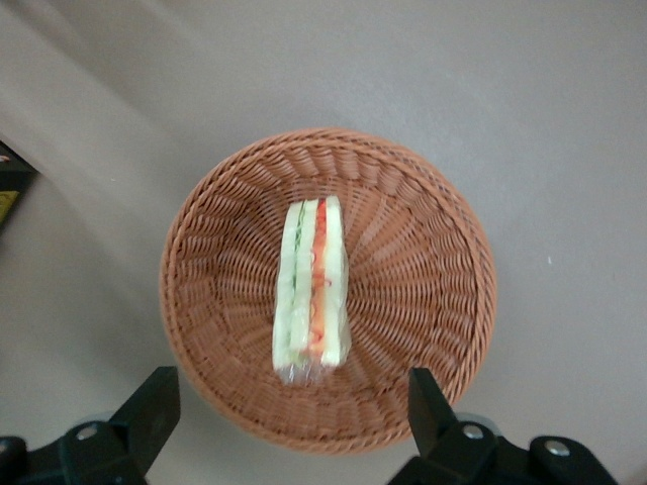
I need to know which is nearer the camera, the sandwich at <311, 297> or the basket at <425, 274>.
That's the sandwich.
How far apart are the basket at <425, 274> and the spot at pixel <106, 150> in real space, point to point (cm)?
Looks like 33.6 cm.
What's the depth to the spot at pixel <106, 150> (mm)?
The spot at pixel <106, 150> sits about 390 mm away.
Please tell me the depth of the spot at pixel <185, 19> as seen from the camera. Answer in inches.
Its depth is about 14.2 in.
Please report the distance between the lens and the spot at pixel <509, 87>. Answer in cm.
Somewhere near 34.4 cm.
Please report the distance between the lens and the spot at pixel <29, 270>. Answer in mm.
The depth is 421 mm.
